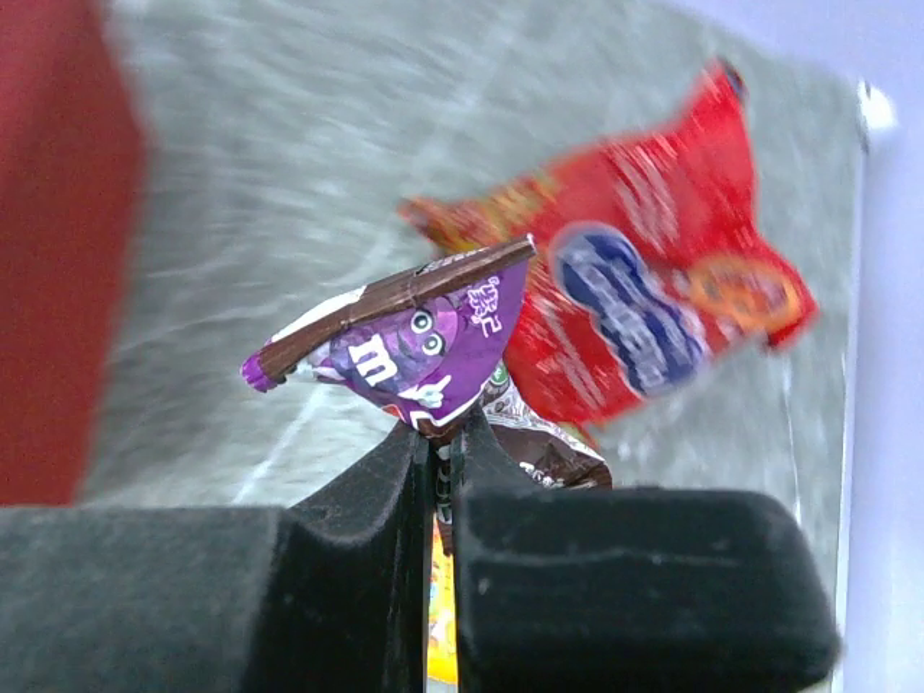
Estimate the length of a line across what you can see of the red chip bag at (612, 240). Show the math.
Physical span ~ 15.6 cm
Edges: (573, 152), (677, 385)
Apparent span = sqrt((677 - 573)**2 + (385 - 152)**2) = 255 px
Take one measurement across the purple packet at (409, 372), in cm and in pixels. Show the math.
Physical span ~ 3.3 cm
Edges: (378, 282), (431, 436)
Apparent span = sqrt((431 - 378)**2 + (436 - 282)**2) = 163 px
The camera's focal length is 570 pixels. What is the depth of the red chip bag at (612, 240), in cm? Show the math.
Depth = focal length * physical span / apparent span = 570 * 15.6 / 255 = 34.9 cm
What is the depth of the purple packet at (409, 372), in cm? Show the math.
Depth = focal length * physical span / apparent span = 570 * 3.3 / 163 = 11.5 cm
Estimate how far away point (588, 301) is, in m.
0.337
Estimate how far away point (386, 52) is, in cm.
41.8
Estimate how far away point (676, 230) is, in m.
0.368
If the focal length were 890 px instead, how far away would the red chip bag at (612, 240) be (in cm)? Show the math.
Depth = focal length * physical span / apparent span = 890 * 15.6 / 255 = 54.4 cm
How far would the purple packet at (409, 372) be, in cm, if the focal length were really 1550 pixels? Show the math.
Depth = focal length * physical span / apparent span = 1550 * 3.3 / 163 = 31.4 cm
